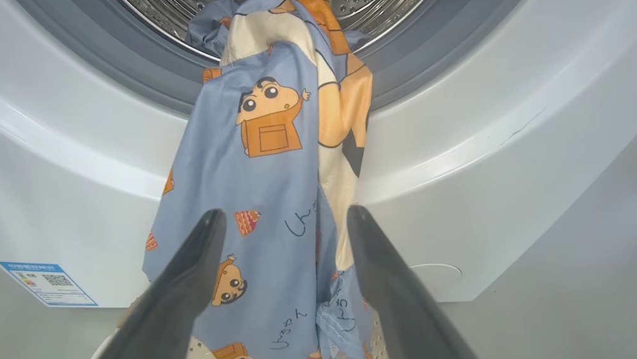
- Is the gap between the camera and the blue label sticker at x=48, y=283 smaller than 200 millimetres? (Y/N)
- N.
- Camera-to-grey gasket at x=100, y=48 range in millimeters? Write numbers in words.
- One hundred eighty-three millimetres.
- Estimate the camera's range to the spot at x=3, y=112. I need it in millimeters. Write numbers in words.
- One hundred eighty-five millimetres.
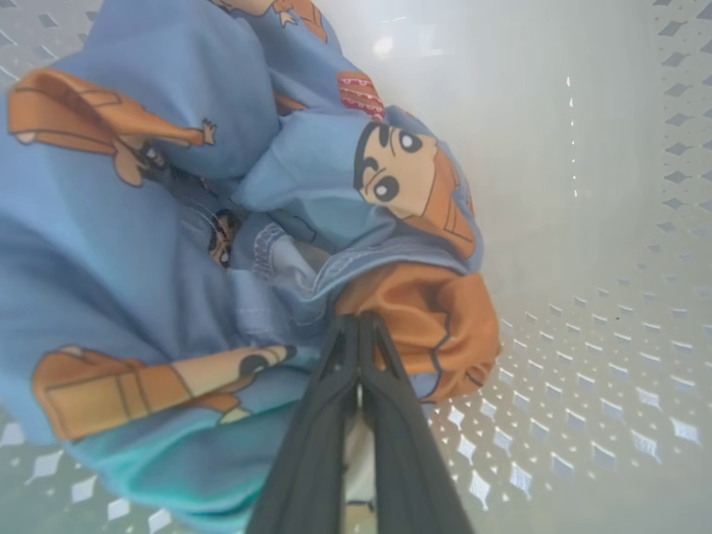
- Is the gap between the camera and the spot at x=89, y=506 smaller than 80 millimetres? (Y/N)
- N.
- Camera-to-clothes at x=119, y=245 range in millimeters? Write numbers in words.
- Eighty-five millimetres.
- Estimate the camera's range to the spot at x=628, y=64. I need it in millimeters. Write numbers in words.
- One hundred forty-two millimetres.
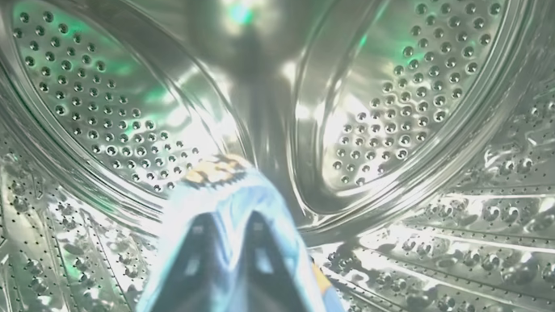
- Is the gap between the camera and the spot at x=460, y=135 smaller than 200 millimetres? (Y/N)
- N.
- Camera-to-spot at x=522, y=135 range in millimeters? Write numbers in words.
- Three hundred four millimetres.
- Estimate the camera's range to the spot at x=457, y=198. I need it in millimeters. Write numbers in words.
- Three hundred thirty-six millimetres.
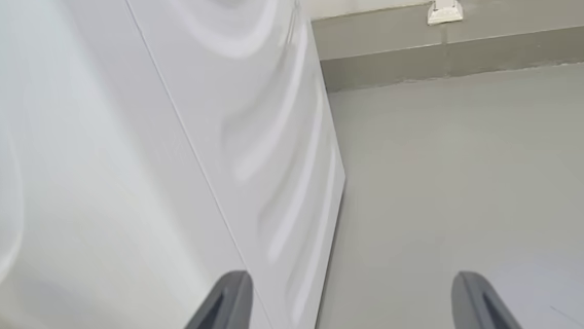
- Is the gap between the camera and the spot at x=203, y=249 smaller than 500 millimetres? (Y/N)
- Y.
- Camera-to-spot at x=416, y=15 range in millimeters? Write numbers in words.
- Nine hundred forty-one millimetres.
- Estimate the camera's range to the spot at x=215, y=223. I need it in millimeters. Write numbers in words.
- Three hundred forty-four millimetres.
